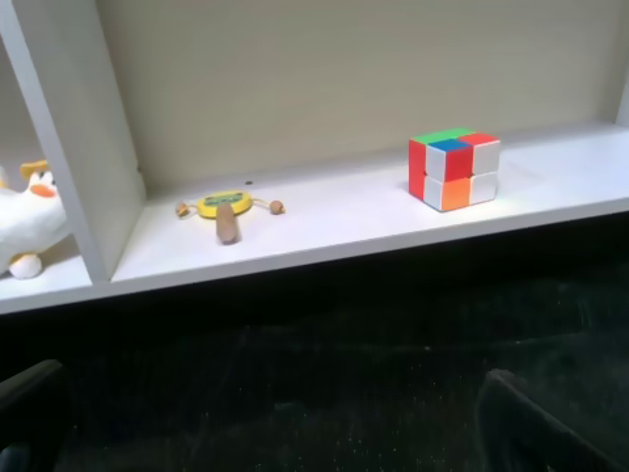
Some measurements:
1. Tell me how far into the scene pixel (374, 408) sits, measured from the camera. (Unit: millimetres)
291
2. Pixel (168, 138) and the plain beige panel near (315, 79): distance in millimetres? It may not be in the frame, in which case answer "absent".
166
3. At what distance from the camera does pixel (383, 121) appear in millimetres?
486
